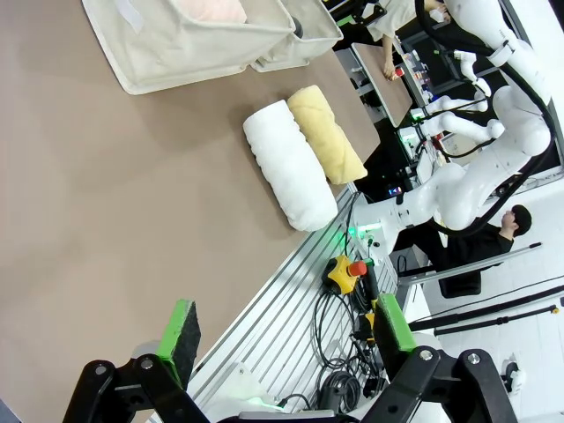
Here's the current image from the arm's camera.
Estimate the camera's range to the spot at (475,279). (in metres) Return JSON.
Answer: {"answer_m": 2.26}
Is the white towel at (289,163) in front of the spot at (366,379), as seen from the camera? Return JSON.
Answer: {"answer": true}
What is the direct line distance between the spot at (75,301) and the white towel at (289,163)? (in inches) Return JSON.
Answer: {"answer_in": 14}
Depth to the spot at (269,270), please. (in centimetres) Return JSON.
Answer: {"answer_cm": 47}
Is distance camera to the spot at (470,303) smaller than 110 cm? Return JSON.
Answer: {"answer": false}
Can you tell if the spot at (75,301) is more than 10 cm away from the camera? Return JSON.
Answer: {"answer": true}
